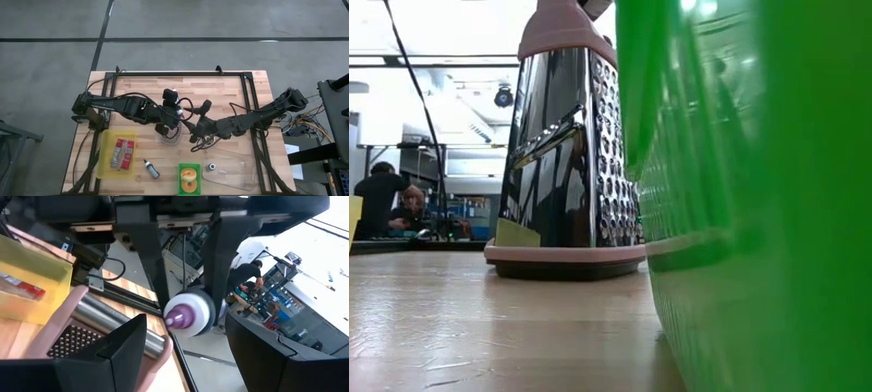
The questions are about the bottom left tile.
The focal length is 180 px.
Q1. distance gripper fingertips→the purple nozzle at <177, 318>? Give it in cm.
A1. about 1.5 cm

